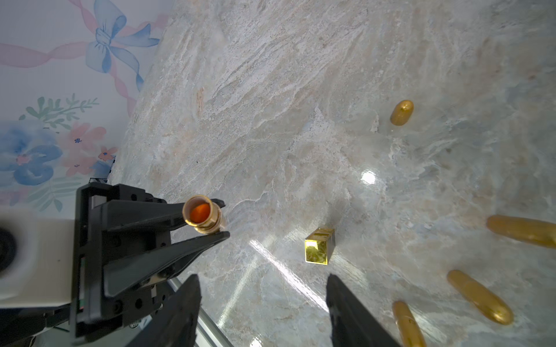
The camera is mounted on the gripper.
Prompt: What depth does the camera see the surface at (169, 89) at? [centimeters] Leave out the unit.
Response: 43.4

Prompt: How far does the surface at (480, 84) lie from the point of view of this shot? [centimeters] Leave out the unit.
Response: 21.6

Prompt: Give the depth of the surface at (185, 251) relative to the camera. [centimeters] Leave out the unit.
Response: 13.0

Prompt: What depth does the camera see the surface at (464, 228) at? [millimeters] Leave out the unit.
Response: 211

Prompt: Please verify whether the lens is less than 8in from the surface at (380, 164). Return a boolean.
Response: False

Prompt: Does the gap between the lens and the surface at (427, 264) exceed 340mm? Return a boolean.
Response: False

